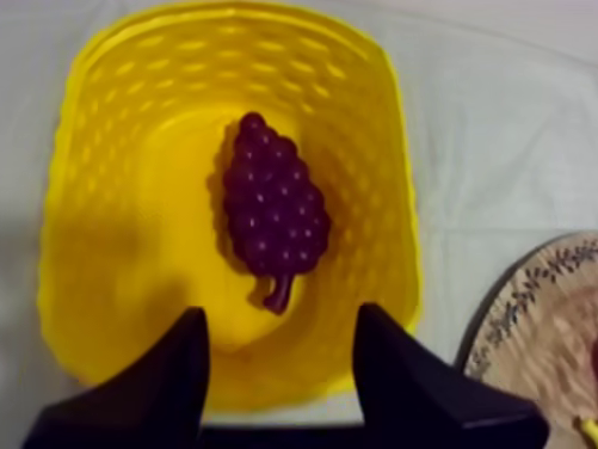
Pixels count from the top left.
Point to the woven yellow plastic basket, then give the depth in inches. Write "skip" for anything that's not in the picture.
(96,155), 10.5 inches

What's the camera-distance offset of point (447,233) beyond point (173,57)? Tell me briefly.
Approximately 2.9 inches.

